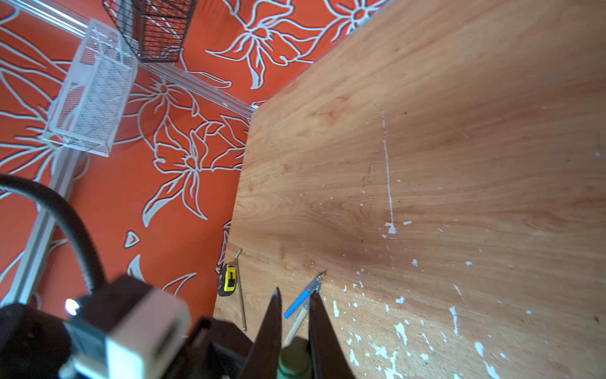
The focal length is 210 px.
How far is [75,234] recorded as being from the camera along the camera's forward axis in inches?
4.35

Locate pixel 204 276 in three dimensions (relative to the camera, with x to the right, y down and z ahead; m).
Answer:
(-0.300, 0.285, 0.693)

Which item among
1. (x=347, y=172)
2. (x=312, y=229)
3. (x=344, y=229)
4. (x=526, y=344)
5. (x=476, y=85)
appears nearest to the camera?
(x=526, y=344)

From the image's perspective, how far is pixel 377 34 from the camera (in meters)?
0.377

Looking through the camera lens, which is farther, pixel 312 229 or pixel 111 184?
pixel 111 184

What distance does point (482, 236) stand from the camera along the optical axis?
0.202 m

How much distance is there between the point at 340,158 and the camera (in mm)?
376

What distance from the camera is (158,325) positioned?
0.343 ft

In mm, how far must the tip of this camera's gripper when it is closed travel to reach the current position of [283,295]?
353

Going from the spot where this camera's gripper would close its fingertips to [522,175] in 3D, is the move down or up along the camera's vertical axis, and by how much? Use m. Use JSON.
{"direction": "up", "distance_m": 0.057}

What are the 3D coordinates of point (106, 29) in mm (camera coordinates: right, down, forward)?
(-421, -320, 469)

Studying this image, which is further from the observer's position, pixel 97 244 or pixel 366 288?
pixel 97 244

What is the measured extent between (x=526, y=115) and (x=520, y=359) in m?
0.196

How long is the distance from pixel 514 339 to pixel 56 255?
2.678 ft

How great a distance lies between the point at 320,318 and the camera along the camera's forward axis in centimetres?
7.5

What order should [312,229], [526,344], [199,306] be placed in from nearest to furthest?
[526,344]
[312,229]
[199,306]

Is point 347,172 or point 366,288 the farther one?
point 347,172

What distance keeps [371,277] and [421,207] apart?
10.6 centimetres

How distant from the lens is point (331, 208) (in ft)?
1.197

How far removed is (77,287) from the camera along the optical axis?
518mm

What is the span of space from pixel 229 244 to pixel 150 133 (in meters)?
0.398

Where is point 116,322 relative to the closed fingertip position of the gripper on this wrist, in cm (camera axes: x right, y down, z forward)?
(-8.3, 1.1, 0.5)

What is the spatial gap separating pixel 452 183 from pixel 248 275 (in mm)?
476

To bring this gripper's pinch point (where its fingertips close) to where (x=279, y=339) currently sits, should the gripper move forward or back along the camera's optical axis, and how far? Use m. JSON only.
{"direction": "back", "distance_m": 0.025}

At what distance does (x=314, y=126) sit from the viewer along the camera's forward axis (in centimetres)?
46.5

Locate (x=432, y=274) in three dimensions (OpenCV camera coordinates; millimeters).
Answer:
(146, 92, 227)

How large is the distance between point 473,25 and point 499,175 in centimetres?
17.7
